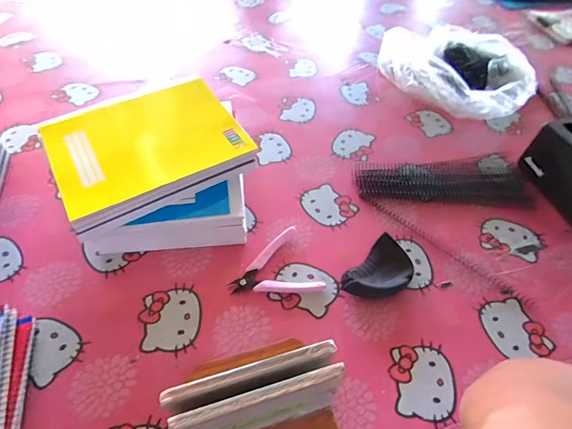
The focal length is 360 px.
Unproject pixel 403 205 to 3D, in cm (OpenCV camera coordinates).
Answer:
(18.4, -1.4, 56.6)

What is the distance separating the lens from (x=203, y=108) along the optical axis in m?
0.549

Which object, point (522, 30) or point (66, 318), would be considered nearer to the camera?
point (66, 318)

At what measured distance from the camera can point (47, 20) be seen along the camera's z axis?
927 millimetres

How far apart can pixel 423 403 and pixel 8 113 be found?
82.2 centimetres

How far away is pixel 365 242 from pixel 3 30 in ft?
3.267

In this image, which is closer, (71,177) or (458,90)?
(71,177)

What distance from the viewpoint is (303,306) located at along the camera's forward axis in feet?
1.517

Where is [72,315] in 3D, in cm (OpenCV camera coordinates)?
(-26.2, 12.4, 44.4)

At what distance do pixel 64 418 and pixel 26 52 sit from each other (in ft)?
2.633

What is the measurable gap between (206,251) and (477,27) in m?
0.989

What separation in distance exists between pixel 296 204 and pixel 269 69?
0.384m

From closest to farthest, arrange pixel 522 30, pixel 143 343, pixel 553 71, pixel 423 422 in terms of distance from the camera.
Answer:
pixel 423 422 < pixel 143 343 < pixel 553 71 < pixel 522 30

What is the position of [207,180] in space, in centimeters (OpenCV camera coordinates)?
(-10.9, -4.8, 50.8)

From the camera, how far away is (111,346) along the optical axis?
0.424 meters

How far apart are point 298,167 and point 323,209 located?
9.7 centimetres

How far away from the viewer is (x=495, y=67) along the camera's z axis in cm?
74.7

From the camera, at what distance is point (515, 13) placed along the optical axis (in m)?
1.017

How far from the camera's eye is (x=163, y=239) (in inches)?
19.67

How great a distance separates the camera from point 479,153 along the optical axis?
0.651 meters

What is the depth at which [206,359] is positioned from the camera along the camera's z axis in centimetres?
42.0

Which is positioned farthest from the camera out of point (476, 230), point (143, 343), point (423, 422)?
point (476, 230)

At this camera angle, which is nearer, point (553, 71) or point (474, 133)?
point (474, 133)
